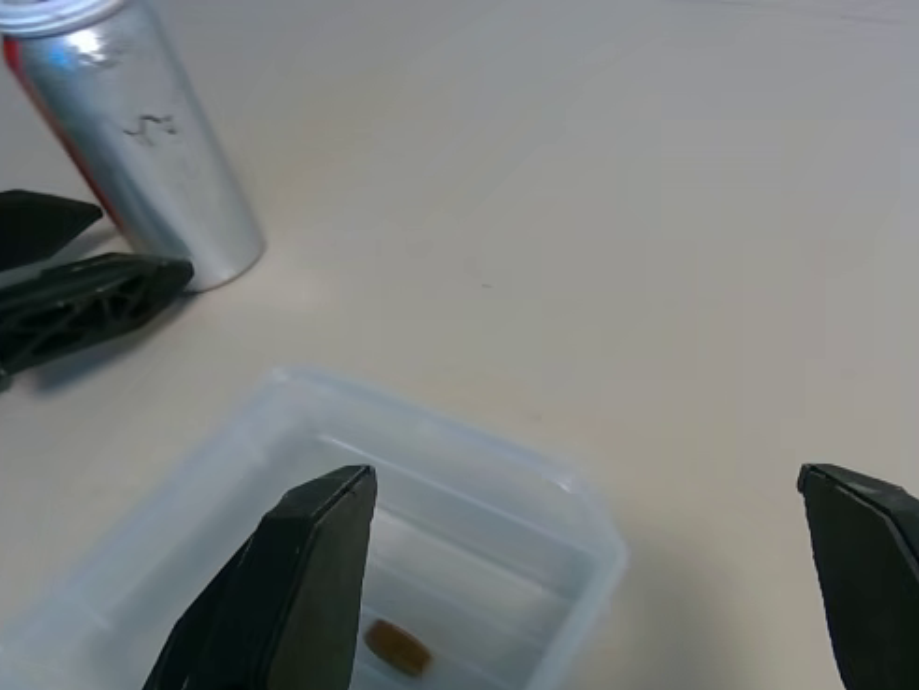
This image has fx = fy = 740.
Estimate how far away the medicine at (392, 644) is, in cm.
19.8
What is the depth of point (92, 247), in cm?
35.3
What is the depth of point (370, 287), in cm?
30.0
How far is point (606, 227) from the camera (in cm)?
30.1
